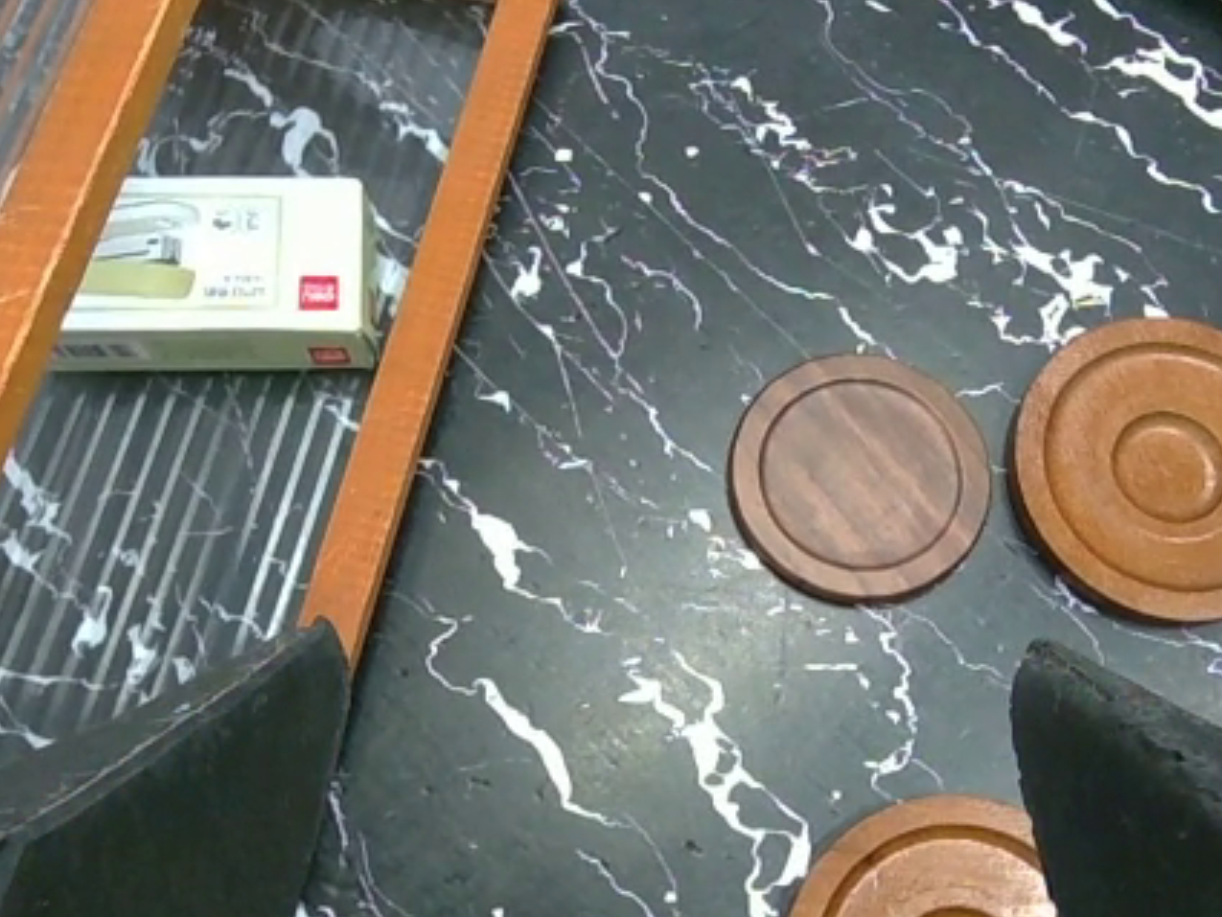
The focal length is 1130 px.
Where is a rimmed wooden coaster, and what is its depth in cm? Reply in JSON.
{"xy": [858, 472], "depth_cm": 38.6}
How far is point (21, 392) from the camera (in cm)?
23.0
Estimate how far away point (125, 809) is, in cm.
9.4
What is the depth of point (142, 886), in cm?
9.7
